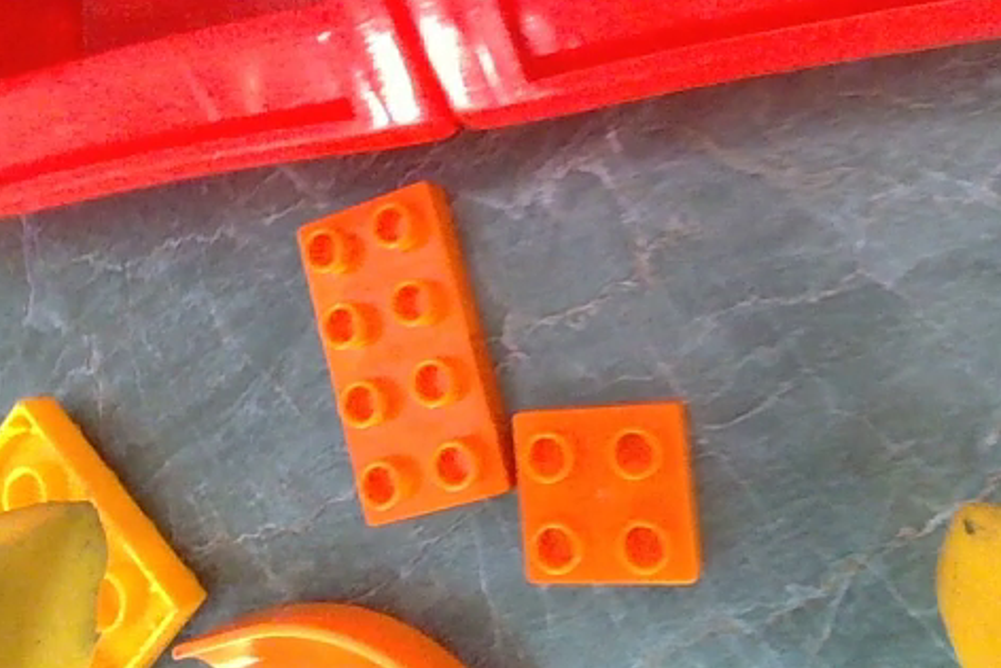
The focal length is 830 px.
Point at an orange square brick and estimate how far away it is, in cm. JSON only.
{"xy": [605, 471], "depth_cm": 15.1}
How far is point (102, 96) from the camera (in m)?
0.15
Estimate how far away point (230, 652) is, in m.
0.17
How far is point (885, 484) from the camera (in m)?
0.14
